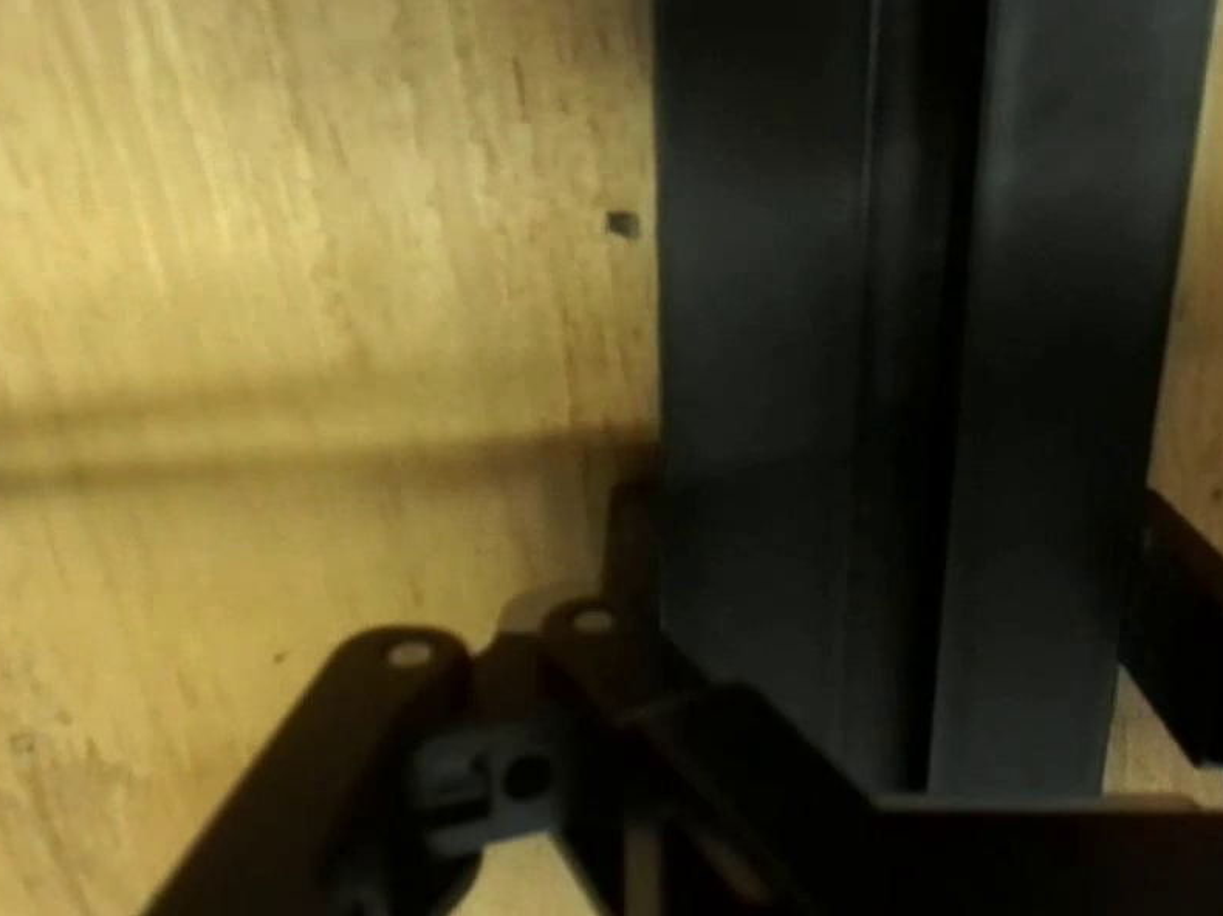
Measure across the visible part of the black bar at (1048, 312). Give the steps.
Actual span ≈ 2.5 cm
Endpoints: (966, 306), (1165, 321)
Apparent span = sqrt((1165 - 966)^2 + (321 - 306)^2) = 200 px
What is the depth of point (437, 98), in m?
0.148
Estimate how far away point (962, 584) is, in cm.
15.3
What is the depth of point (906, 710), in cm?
16.8
